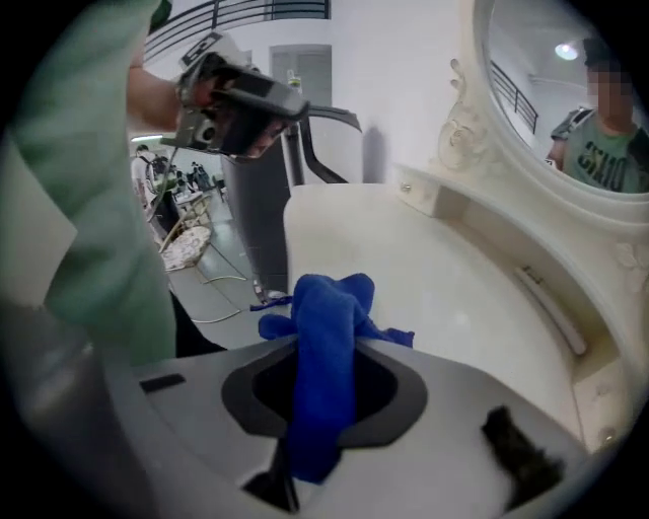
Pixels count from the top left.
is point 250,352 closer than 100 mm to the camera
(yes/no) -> Yes
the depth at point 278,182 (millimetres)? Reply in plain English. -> It's about 580 mm away.
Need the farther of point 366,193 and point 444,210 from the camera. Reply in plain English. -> I think point 366,193.
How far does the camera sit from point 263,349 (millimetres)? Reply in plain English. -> Somewhere near 75 mm.
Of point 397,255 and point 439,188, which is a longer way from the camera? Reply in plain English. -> Point 439,188.
